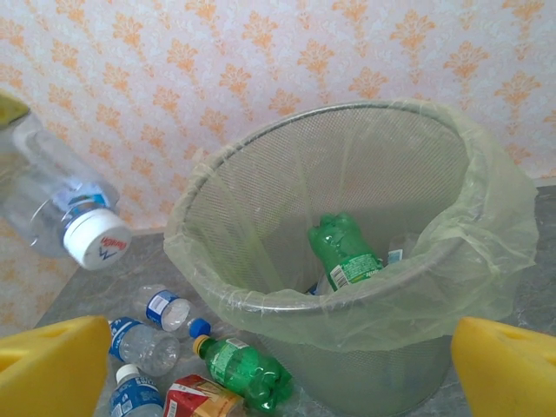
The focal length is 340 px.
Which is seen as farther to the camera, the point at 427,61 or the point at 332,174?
the point at 427,61

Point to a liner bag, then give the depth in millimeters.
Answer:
(495, 234), 204 millimeters

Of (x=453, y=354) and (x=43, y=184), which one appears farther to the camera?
(x=43, y=184)

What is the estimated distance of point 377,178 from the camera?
41.0cm

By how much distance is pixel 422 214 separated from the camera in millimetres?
389

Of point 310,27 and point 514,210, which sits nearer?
point 514,210

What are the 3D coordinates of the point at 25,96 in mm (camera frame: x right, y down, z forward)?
(-513, -218, 674)

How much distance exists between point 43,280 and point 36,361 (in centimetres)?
92.5

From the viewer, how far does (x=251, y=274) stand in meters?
0.415

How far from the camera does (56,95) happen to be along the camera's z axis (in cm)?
65.9

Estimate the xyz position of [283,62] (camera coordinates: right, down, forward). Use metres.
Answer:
(0.003, -0.231, 0.544)

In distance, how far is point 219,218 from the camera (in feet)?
1.204

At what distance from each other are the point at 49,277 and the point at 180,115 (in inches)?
21.43

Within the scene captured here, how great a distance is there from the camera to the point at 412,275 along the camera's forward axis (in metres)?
0.193

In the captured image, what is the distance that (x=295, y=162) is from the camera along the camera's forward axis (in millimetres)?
420

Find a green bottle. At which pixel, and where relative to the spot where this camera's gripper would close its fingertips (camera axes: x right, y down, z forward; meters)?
[343,248], offset (0.068, 0.012, 0.282)

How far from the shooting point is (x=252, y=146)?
39.3 cm

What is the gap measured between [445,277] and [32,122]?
0.922 feet

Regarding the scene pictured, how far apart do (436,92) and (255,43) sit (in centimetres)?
29.6
